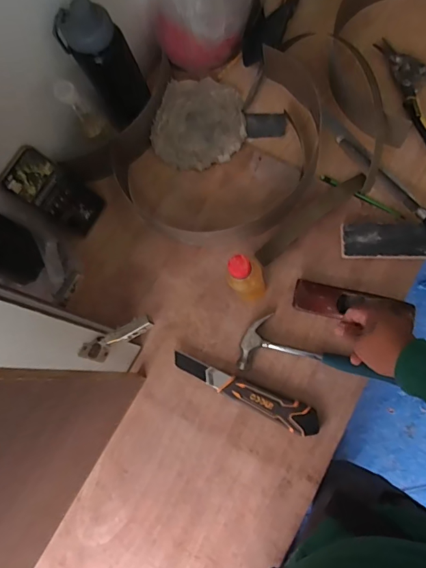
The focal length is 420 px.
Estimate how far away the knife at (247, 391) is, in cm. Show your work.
Edge pixels: (175, 365), (320, 426)
Actual size across the view ≈ 25.0 cm
Apparent size = √((320 − 175)² + (426 − 365)²) = 157 px
Depth = focal length × actual size ÷ apparent size = 420 × 25.0 ÷ 157 = 66.9 cm
